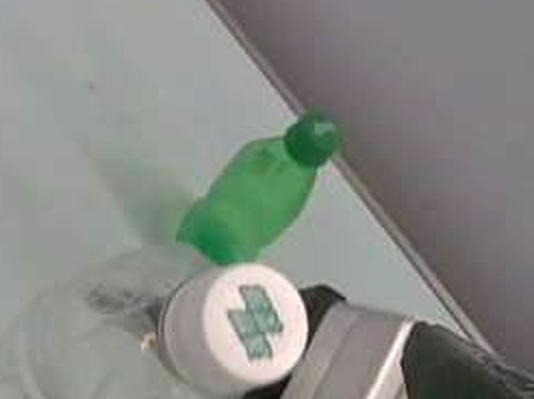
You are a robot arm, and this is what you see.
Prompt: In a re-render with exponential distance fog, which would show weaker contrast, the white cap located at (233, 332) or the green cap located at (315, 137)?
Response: the green cap

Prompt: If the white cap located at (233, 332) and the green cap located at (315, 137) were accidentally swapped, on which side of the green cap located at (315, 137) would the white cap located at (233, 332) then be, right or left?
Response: right

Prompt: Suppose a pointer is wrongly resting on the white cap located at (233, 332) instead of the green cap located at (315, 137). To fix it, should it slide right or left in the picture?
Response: right

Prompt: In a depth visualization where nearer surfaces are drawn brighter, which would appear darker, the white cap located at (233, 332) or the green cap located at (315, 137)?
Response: the green cap

